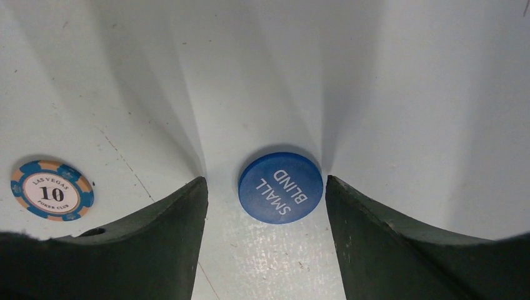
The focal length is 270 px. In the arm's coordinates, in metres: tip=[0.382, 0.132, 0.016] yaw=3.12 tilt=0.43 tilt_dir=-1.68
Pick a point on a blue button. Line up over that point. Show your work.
Blue button: at (280, 180)
Going straight down, the gripper lands at: (266, 182)
Gap right in the image ≈ 0.008 m
Gap up in the image ≈ 0.001 m
Image right, in the arm's axes = (cos(yaw), sin(yaw)) = (cos(3.12), sin(3.12)) = (-1.000, 0.022)
Image up, in the arm's axes = (-sin(yaw), cos(yaw)) = (-0.022, -1.000)
Move = gap right · image right + gap up · image up = 0.008 · (-1.000, 0.022) + 0.001 · (-0.022, -1.000) = (-0.008, -0.001) m
Goal = tip + move = (0.382, 0.132) + (-0.008, -0.001) = (0.374, 0.131) m
Distance to move = √((-0.008)² + (-0.001)²) = 0.008 m
Lined up to begin with (within 0.02 m)? 0.008 < 0.02, so yes
